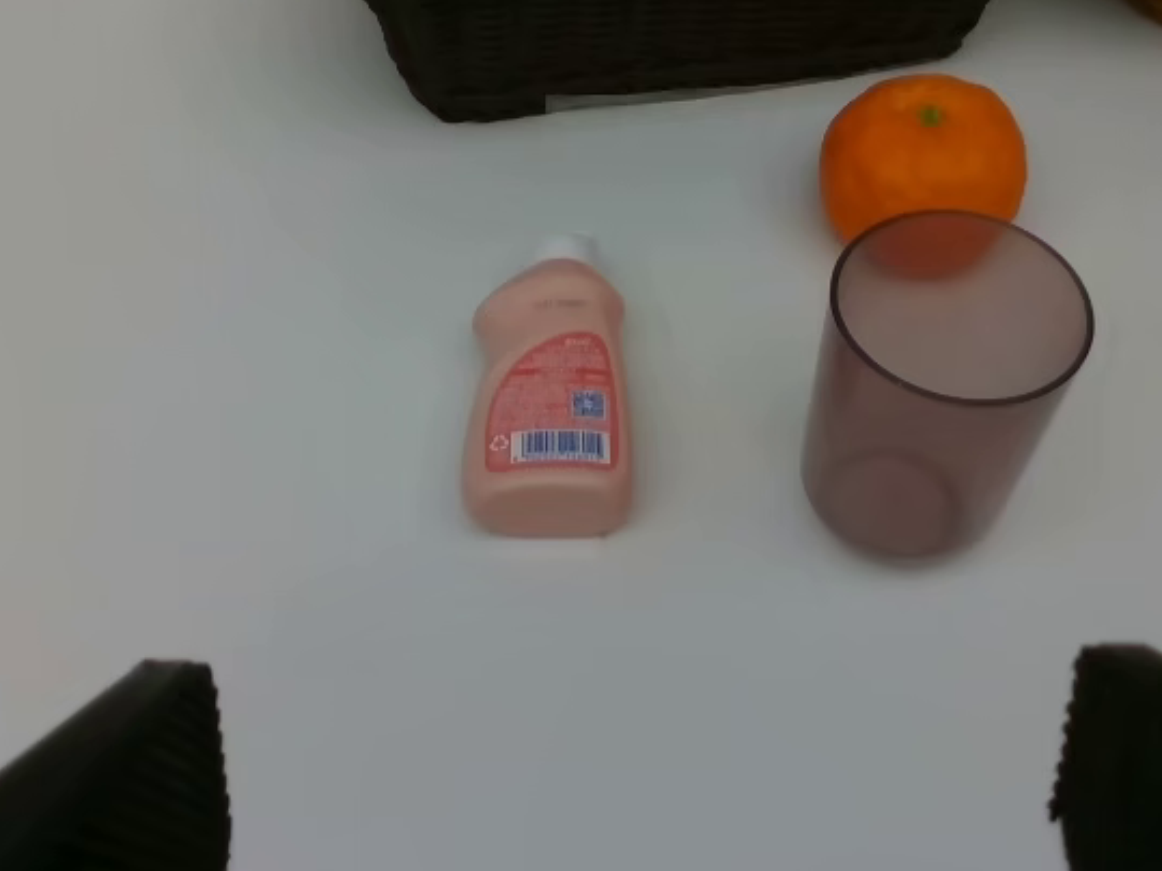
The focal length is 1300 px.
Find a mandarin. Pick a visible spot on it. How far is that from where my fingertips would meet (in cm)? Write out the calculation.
Where the fingertips would meet: pixel (640, 695), depth ≈ 12.4 cm
Mandarin: pixel (921, 151), depth ≈ 45.8 cm
Ahead = object depth - fingertip depth = 45.8 - 12.4 = 33.4 cm
Right of the fingertips ≈ 10.7 cm
Down from the fingertips ≈ -10.9 cm
Total distance = √(ahead² + right² + down²) = √(33.4² + 10.7² + (-10.9)²) = 36.7 cm
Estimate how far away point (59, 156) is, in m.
0.52
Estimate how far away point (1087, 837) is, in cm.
11.8
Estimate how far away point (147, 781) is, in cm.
10.4
